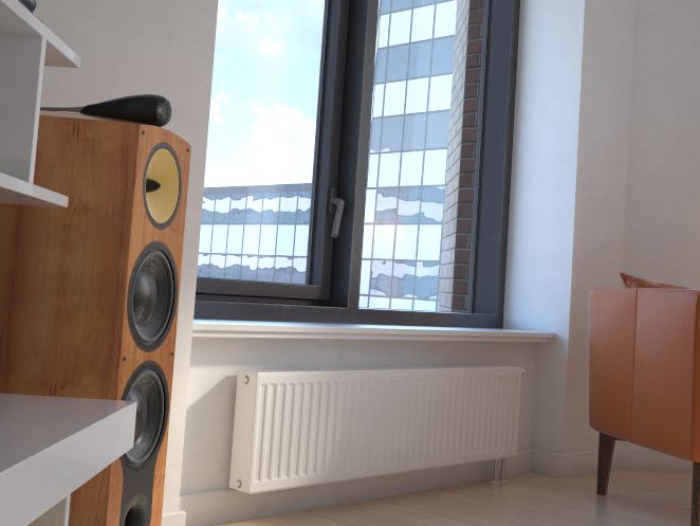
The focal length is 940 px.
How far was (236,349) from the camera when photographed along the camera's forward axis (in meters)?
2.90

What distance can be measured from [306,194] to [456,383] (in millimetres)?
903

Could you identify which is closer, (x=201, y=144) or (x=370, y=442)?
(x=201, y=144)

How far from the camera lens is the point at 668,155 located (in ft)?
14.2

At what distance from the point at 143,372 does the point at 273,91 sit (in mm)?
1749

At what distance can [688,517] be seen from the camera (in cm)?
334

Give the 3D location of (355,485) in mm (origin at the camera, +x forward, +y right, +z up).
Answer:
(3269, 21, -765)

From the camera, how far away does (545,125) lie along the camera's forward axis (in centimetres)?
414

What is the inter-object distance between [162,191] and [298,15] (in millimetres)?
1734

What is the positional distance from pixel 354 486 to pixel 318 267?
81cm

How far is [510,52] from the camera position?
13.9ft

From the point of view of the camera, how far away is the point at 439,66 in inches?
160

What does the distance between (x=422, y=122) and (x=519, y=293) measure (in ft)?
2.90

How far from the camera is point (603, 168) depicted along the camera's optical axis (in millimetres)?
4171

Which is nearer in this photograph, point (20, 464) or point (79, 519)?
point (20, 464)

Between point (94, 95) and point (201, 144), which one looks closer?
point (94, 95)

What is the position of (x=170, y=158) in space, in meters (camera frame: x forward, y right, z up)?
(1.92, -0.37, 0.21)

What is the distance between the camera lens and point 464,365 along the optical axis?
3.72m

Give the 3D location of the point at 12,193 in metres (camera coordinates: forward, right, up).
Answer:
(1.44, -0.52, 0.11)

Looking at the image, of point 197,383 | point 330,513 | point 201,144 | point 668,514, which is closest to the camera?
point 201,144

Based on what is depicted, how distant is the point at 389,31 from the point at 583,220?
1171mm

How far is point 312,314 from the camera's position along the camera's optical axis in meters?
3.39

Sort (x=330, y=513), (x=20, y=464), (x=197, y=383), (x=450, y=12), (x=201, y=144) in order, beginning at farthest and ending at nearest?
(x=450, y=12), (x=330, y=513), (x=197, y=383), (x=201, y=144), (x=20, y=464)
